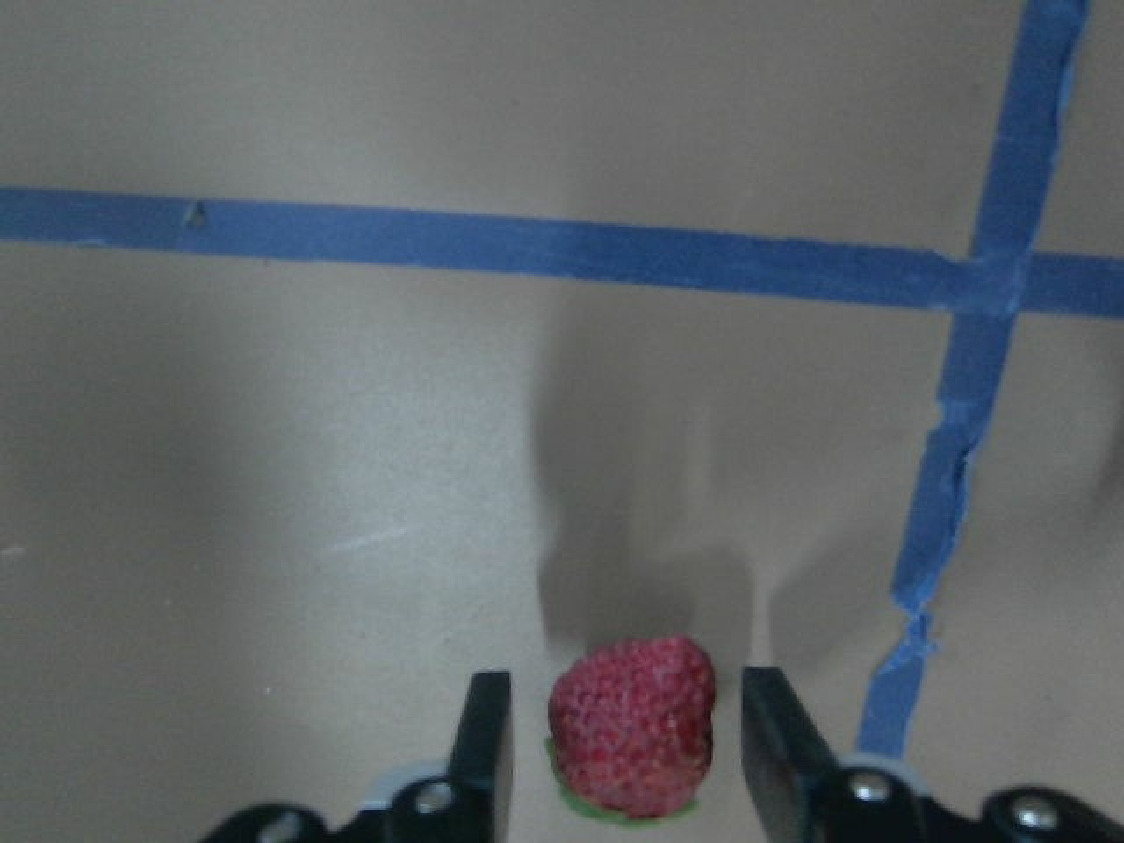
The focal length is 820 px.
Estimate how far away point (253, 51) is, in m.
0.136
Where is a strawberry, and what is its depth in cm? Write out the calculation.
Pixel: (629, 706)
Opposite edges: (552, 727), (710, 727)
Size in the image = 710 - 552 = 158 px
Physical size ≈ 2.9 cm
Depth = focal length × physical size / size in the image = 820 × 2.9 / 158 = 15.1 cm
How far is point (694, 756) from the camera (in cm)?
14.5
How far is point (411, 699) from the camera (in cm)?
17.7
